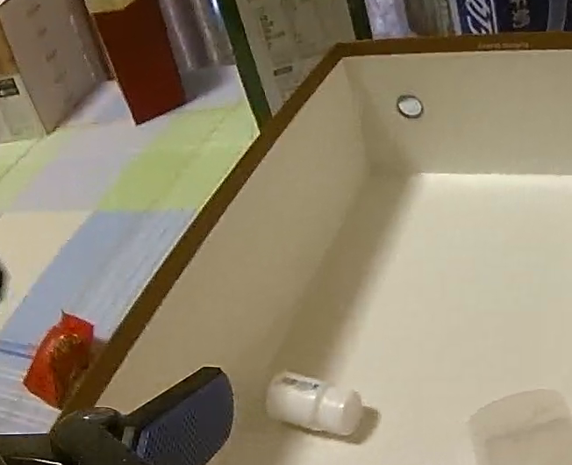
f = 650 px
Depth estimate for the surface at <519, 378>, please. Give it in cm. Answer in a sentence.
The estimated depth of the surface at <519, 378> from the camera is 33.4 centimeters.
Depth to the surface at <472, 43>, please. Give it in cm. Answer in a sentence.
In this image, the depth of the surface at <472, 43> is roughly 41.0 centimeters.
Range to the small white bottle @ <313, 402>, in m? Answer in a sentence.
In this image, the depth of the small white bottle @ <313, 402> is roughly 0.338 meters.
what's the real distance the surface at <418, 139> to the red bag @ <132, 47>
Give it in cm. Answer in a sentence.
The distance of the surface at <418, 139> from the red bag @ <132, 47> is about 36.8 centimeters.
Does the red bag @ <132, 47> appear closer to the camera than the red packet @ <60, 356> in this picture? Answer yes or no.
No
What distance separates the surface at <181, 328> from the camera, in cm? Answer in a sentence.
Measured from the camera, the surface at <181, 328> is 32.1 centimeters away.
